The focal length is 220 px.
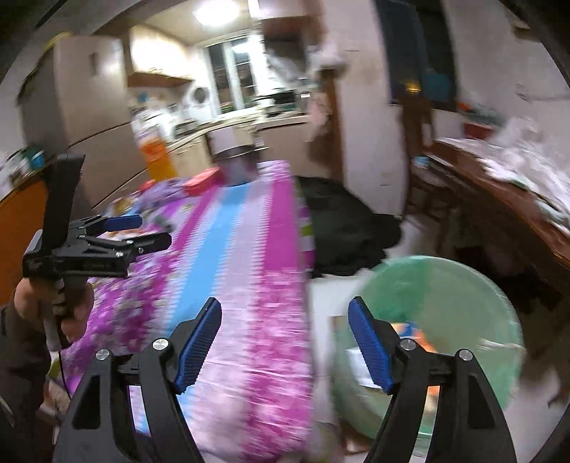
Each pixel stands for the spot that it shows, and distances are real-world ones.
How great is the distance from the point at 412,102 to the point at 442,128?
40.3 cm

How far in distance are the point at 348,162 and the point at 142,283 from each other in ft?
4.646

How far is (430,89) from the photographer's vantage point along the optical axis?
1.095 meters

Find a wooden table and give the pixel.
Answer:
(499, 199)

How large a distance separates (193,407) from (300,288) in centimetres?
19.2

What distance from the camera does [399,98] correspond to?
1.118m

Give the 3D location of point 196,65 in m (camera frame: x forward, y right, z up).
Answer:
(2.359, -1.369, 2.770)

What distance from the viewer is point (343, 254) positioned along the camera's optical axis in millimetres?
1231

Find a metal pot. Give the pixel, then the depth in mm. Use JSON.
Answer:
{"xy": [238, 166], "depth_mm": 566}

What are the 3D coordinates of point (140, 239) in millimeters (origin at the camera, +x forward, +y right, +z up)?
(176, -138, 4)

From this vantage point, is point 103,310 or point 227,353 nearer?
point 227,353

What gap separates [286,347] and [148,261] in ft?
1.051

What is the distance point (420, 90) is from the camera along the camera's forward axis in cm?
110.8

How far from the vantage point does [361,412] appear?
151mm

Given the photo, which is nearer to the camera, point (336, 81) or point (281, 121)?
point (336, 81)

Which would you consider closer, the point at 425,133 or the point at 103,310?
the point at 103,310

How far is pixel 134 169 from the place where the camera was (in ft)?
3.497

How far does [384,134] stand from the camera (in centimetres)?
126.0

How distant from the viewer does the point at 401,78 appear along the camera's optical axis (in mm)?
1042
